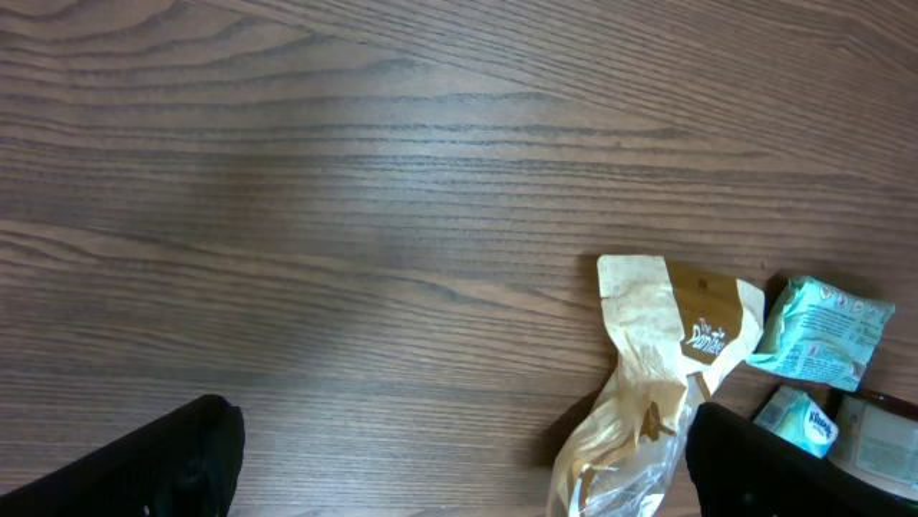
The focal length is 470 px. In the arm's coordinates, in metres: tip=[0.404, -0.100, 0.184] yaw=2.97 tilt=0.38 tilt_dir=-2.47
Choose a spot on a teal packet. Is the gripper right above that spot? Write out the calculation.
Teal packet: pixel (824, 325)
Spot straight below the gripper: (376, 262)
Offset right in the image: about 0.321 m
Offset up in the image: about -0.053 m
Image right, in the arm's axes = (cos(yaw), sin(yaw)) = (cos(2.97), sin(2.97)) = (-0.985, 0.171)
Image up, in the arm's axes = (-sin(yaw), cos(yaw)) = (-0.171, -0.985)
Move = offset right * image right + offset up * image up = 0.321 * (-0.985, 0.171) + (-0.053) * (-0.171, -0.985) = (-0.307, 0.107) m
Target = tip + move = (0.404, -0.100) + (-0.307, 0.107) = (0.097, 0.007) m
Length of the move = sqrt((-0.307)^2 + 0.107^2) = 0.325 m
Lined up (within 0.02 m)? 0.325 >= 0.02, so no
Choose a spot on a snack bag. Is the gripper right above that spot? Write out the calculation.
Snack bag: pixel (683, 310)
Spot straight below the gripper: (376, 262)
Offset right in the image: about 0.178 m
Offset up in the image: about -0.027 m
Image right, in the arm's axes = (cos(yaw), sin(yaw)) = (cos(2.97), sin(2.97)) = (-0.985, 0.171)
Image up, in the arm's axes = (-sin(yaw), cos(yaw)) = (-0.171, -0.985)
Move = offset right * image right + offset up * image up = 0.178 * (-0.985, 0.171) + (-0.027) * (-0.171, -0.985) = (-0.171, 0.057) m
Target = tip + move = (0.404, -0.100) + (-0.171, 0.057) = (0.233, -0.043) m
Length of the move = sqrt((-0.171)^2 + 0.057^2) = 0.180 m
Lined up (within 0.02 m)? 0.180 >= 0.02, so no
